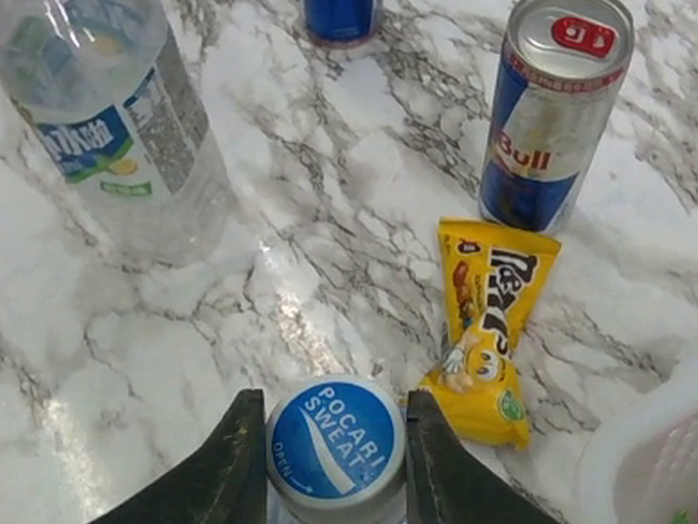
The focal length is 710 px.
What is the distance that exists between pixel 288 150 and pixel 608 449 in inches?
10.62

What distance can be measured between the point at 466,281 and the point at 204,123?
0.493 ft

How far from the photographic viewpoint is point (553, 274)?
0.39 meters

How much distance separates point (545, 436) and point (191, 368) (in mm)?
187

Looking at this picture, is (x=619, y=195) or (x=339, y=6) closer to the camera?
(x=619, y=195)

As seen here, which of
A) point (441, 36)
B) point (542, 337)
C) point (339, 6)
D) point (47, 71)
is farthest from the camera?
point (441, 36)

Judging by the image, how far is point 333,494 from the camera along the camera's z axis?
0.414ft

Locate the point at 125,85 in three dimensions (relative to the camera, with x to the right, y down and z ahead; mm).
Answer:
(-87, -68, 283)

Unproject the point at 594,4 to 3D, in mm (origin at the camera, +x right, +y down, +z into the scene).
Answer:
(101, -105, 294)

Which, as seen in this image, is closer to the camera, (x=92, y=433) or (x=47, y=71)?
(x=47, y=71)

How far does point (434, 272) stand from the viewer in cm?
39.1

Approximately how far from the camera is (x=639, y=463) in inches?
9.73

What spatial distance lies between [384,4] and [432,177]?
0.463 ft

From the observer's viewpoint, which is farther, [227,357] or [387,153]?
[387,153]

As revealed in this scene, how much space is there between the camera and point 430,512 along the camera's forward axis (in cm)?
8.4

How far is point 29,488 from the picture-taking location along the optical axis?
1.156ft

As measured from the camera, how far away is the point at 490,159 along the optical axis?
353 millimetres

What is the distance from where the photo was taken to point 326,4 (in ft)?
1.44

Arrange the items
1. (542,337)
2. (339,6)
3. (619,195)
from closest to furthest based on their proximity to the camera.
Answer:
(542,337), (619,195), (339,6)

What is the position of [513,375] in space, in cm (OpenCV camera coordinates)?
(7.8, 5.4, 33.0)

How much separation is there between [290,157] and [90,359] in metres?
0.16

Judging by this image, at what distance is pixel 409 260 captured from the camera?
39.6 cm

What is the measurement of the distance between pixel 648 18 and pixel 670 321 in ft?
0.70
